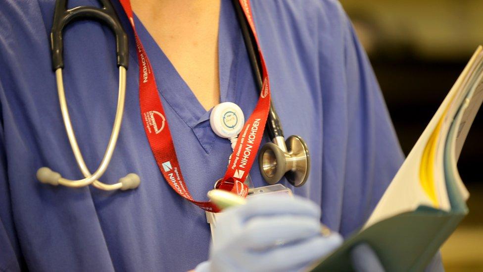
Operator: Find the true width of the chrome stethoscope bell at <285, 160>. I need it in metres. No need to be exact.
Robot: 0.04 metres
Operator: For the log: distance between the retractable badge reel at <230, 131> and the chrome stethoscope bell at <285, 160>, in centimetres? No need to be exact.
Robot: 7 centimetres
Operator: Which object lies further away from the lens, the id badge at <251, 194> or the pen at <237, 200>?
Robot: The id badge
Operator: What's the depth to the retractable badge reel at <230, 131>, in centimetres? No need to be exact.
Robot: 85 centimetres
